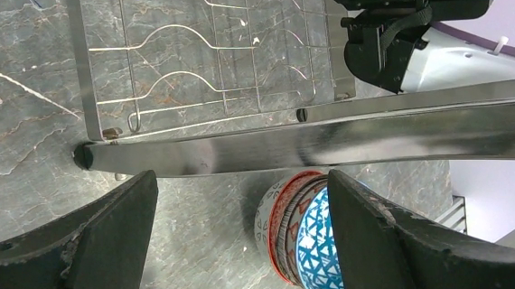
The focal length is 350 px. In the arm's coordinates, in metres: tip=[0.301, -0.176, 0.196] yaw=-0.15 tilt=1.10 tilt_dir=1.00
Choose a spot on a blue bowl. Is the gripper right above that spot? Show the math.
Blue bowl: at (322, 244)
Going straight down, the gripper lands at: (180, 171)
Offset right in the picture ≈ 0.155 m
Offset up in the picture ≈ -0.069 m
Picture right, in the arm's axes = (cos(yaw), sin(yaw)) = (cos(-0.15), sin(-0.15)) = (0.989, -0.149)
Picture up, in the arm's axes = (-sin(yaw), cos(yaw)) = (0.149, 0.989)
Move = offset right · picture right + offset up · picture up = 0.155 · (0.989, -0.149) + (-0.069) · (0.149, 0.989) = (0.143, -0.091) m
New position = tip + move = (0.301, -0.176) + (0.143, -0.091) = (0.444, -0.267) m
Distance to move = √(0.143² + (-0.091)²) = 0.169 m
Lined up (within 0.02 m)? 0.169 ≥ 0.02, so no
